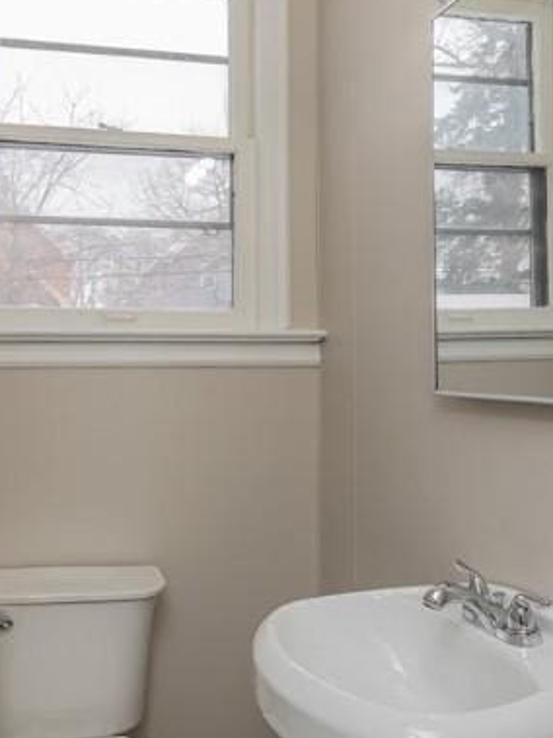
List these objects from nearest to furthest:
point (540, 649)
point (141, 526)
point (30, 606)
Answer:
point (540, 649) < point (30, 606) < point (141, 526)

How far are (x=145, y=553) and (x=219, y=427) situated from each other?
37 cm

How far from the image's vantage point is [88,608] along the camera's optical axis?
1649 millimetres

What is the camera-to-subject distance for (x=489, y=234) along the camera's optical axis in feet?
4.56

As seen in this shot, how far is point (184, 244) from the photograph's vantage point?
6.67 feet

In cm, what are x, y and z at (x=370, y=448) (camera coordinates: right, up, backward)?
(21, -19, -181)

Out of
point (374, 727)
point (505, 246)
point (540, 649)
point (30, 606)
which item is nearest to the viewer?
point (374, 727)

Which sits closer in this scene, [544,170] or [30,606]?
[544,170]

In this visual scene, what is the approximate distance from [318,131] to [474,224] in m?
0.81

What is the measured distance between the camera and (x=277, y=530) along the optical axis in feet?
6.63

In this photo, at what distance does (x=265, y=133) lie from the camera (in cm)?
208

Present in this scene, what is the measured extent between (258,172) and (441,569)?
3.65 feet

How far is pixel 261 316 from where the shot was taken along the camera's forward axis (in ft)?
6.70

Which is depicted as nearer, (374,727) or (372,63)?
(374,727)

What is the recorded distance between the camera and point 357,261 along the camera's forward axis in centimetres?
189

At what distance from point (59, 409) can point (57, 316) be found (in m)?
0.23

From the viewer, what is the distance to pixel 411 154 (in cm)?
166

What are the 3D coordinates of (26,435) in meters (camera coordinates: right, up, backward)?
(-0.60, -0.16, -1.82)

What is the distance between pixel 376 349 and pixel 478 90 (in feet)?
1.88

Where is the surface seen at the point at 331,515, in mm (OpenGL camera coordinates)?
(138, -377, -1988)

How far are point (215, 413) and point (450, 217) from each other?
773 mm

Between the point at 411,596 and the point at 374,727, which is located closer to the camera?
the point at 374,727

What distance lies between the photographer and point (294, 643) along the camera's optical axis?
118 centimetres
